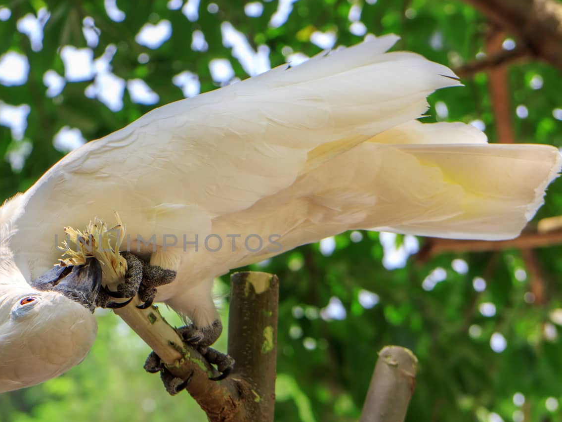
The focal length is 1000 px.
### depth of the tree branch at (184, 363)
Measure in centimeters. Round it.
Approximately 64 centimeters

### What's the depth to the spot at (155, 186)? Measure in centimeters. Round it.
Approximately 65 centimeters

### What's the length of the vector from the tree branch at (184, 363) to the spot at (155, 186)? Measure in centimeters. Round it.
Approximately 12 centimeters

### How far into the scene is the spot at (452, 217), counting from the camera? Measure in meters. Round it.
Approximately 0.75 meters

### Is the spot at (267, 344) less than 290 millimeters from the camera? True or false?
False

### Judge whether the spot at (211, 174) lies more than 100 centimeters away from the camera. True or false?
False

